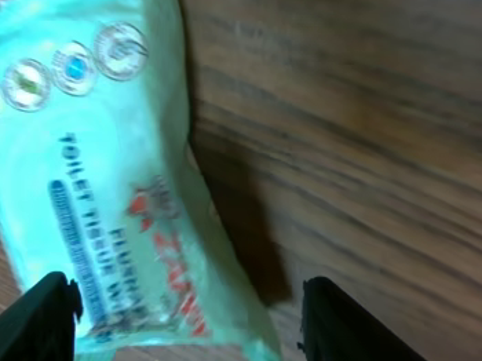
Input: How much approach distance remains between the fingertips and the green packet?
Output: About 0.038 m, forward only.
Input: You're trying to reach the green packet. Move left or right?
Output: I'd say left.
